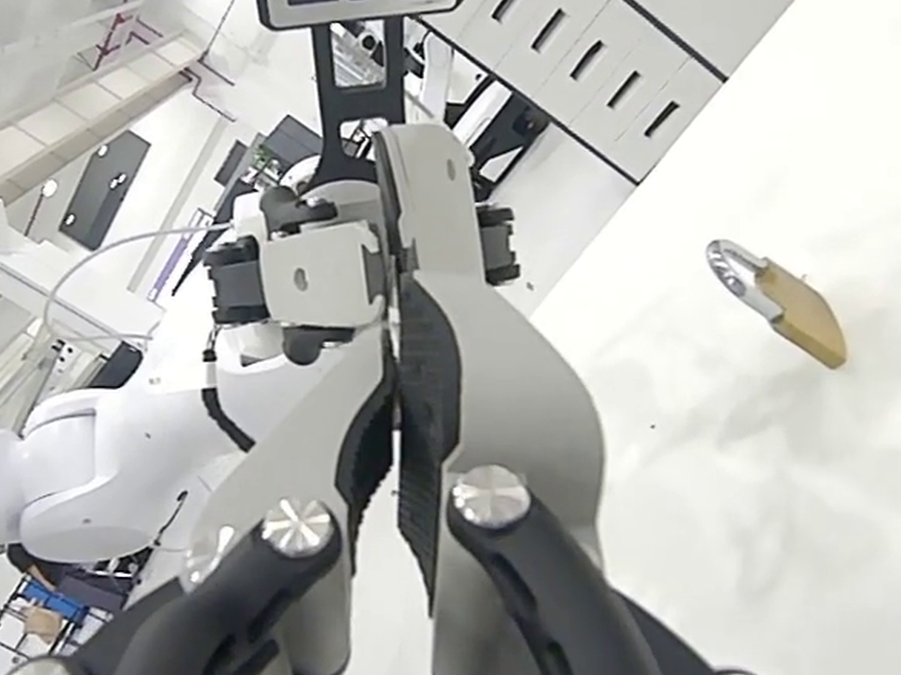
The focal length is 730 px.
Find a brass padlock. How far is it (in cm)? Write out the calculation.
Position in the image: (786, 302)
Edges: (716, 241), (847, 355)
Span in pixels = √((847 − 716)² + (355 − 241)²) = 174 px
Physical span ≈ 6.7 cm
Depth = focal length × physical span ÷ span in pixels = 730 × 6.7 ÷ 174 = 28.1 cm
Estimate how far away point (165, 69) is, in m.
5.942
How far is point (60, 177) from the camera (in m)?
5.903
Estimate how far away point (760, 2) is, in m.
1.838
